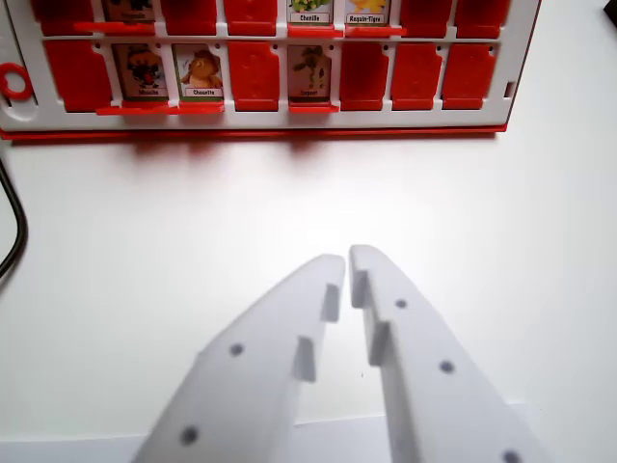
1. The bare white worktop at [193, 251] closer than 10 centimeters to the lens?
nope
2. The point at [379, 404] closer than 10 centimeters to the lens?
nope
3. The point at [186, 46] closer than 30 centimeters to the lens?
yep
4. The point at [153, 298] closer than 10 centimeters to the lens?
nope
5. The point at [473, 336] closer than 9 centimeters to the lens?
nope
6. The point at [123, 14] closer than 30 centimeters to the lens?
yep
